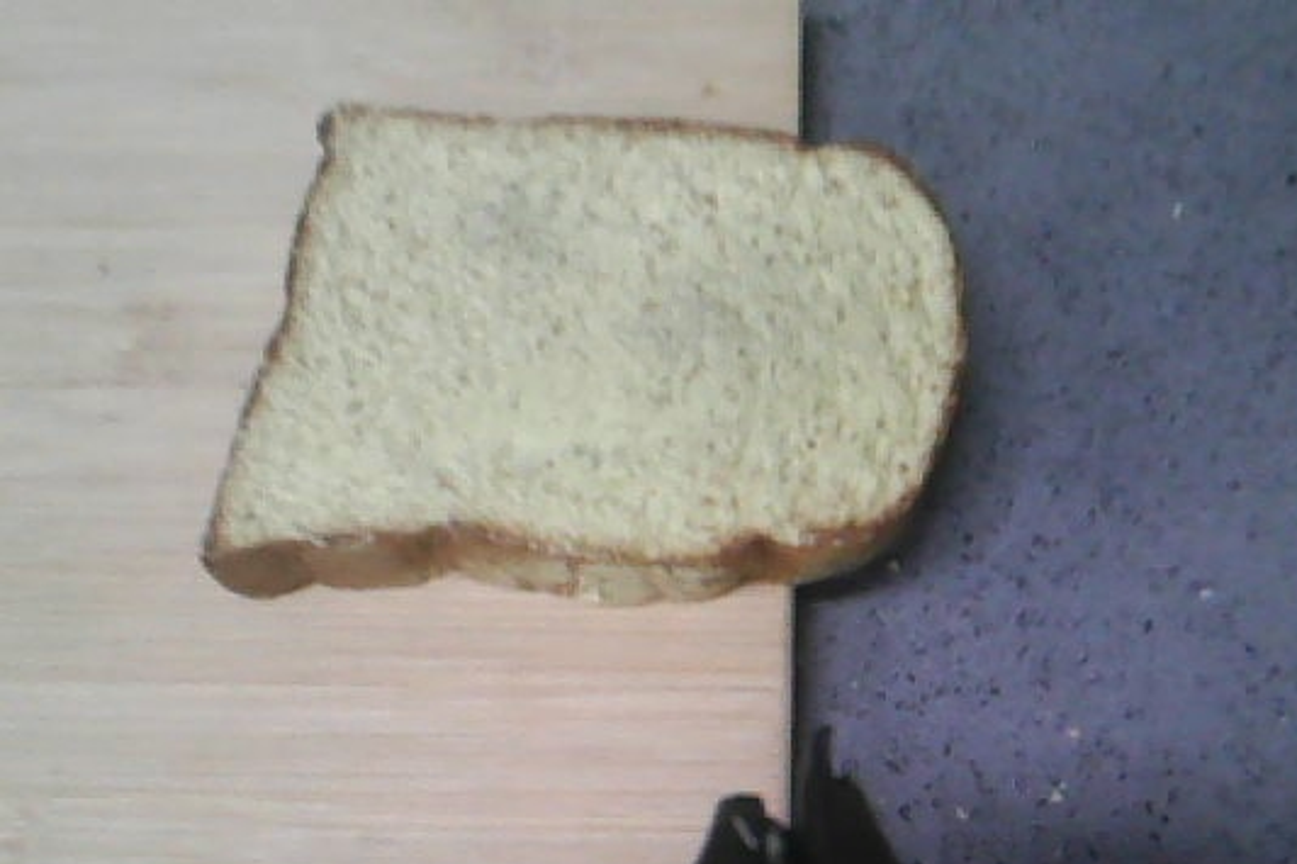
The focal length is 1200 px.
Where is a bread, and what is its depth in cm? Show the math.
Position in the image: (619, 363)
Opposite edges: (269, 349), (952, 383)
Size in pixels = √((952 − 269)² + (383 − 349)²) = 684 px
True size ≈ 13.8 cm
Distance = focal length × true size / size in pixels = 1200 × 13.8 / 684 = 24.2 cm
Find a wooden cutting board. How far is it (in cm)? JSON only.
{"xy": [451, 748], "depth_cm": 22.6}
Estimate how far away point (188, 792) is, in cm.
22.3
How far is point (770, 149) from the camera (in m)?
0.263
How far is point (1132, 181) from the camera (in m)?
0.302
